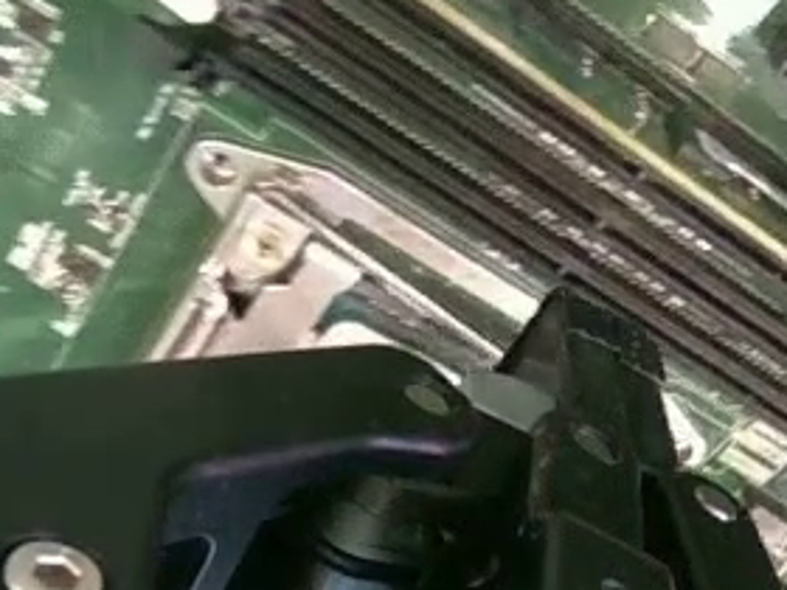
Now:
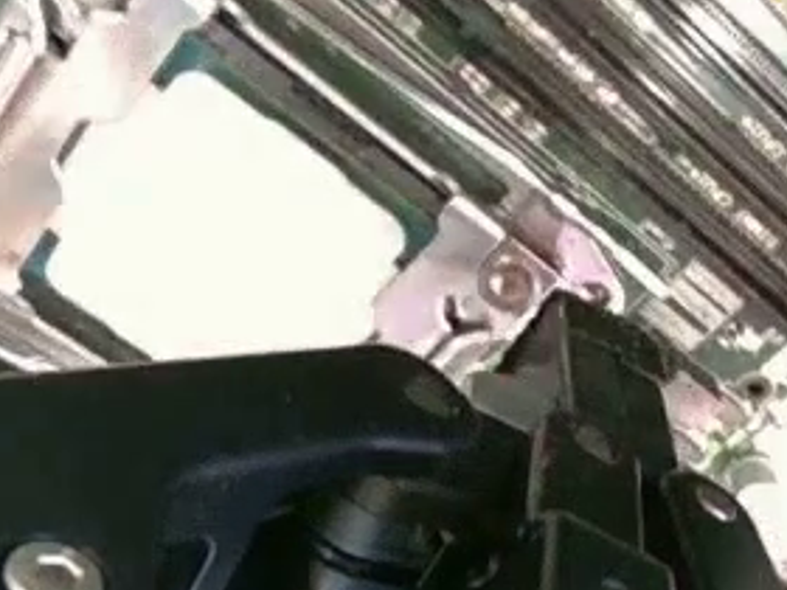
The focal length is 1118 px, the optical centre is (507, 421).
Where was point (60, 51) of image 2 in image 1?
[238, 312]
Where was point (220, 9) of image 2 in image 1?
[364, 272]
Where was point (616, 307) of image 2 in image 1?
[698, 457]
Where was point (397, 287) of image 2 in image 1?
hidden
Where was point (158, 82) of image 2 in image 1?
[317, 330]
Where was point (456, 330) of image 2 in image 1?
hidden
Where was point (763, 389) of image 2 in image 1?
out of view
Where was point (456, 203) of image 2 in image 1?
hidden
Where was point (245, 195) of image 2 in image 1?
hidden
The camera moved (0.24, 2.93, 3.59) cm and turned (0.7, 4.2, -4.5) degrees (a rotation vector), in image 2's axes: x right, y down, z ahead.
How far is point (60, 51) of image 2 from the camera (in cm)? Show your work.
In image 1: (238, 312)
Lens distortion: small
With the camera's turn undone = (238, 312) rotated by (-0.7, -4.2, 4.5) degrees = (159, 299)
Parallax in y = 299 − 51 = 248 px
Pixels from centre = 299 − 421 = -122 px
Depth = (focal length × move down − pixels from centre × move ahead) / parallax = (1118 × 2.93 − (-122) × 3.59) / 248 = (3275.74 − (-437.98)) / 248 = 3713.72 / 248 = 15.0 cm
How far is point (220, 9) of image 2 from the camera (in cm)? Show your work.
In image 1: (364, 272)
Lens distortion: small
With the camera's turn undone = (364, 272) rotated by (-0.7, -4.2, 4.5) degrees = (292, 270)
Parallax in y = 270 − 9 = 261 px
Pixels from centre = 270 − 421 = -151 px
Depth = (focal length × move down − pixels from centre × move ahead) / parallax = (1118 × 2.93 − (-151) × 3.59) / 261 = (3275.74 − (-542.09)) / 261 = 3817.83 / 261 = 14.6 cm
